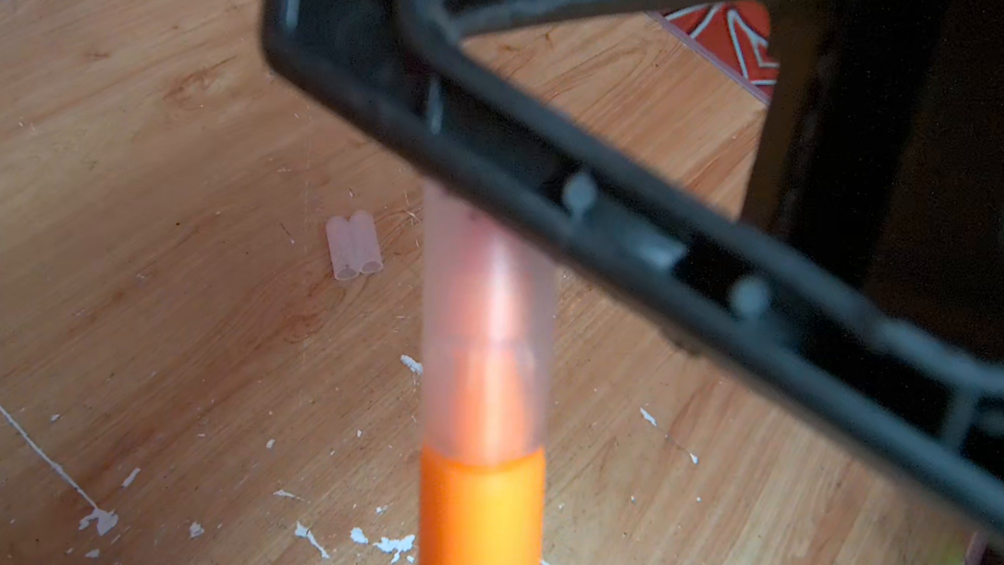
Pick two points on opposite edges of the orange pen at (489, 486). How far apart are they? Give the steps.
True size ≈ 1.5 cm
Endpoints: (421, 485), (544, 488)
Size in pixels = √((544 - 421)² + (488 - 485)²) = 123 px
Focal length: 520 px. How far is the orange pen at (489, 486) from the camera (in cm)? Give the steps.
Distance = focal length · true size / size in pixels = 520 · 1.5 / 123 = 6.3 cm
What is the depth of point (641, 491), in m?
0.296
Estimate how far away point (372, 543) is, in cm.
26.7
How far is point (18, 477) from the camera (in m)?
0.259
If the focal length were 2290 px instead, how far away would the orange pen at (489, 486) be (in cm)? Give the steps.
Distance = focal length · true size / size in pixels = 2290 · 1.5 / 123 = 27.9 cm
